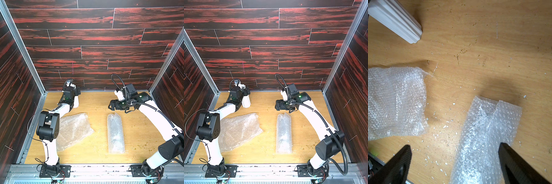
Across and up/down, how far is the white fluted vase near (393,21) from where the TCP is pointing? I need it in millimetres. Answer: Slide 178mm left and 126mm up.
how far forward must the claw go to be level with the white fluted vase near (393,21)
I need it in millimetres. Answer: Around 295mm forward.
